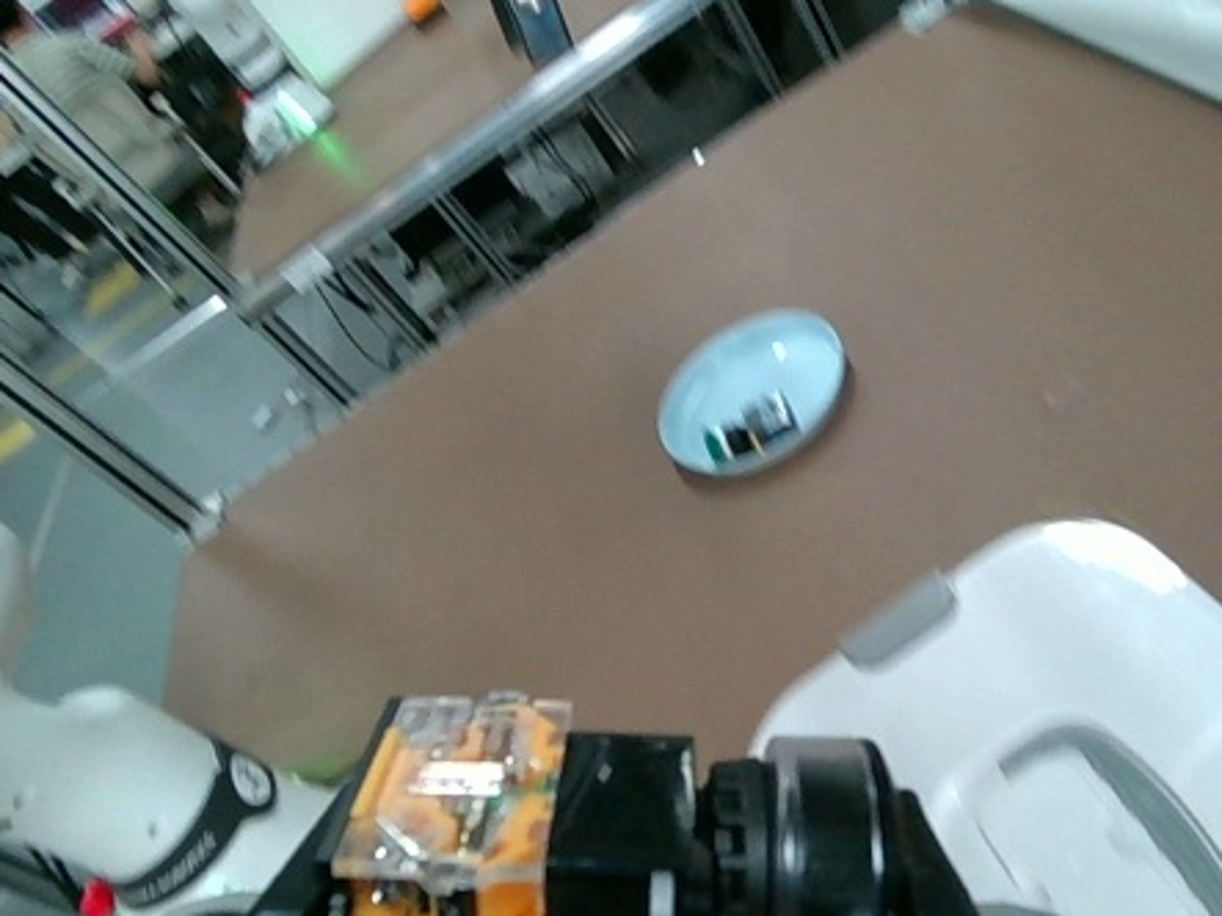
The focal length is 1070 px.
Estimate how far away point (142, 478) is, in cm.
136.7
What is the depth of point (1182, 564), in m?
0.67
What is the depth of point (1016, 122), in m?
1.06
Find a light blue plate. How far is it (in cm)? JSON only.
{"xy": [787, 351], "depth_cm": 99.4}
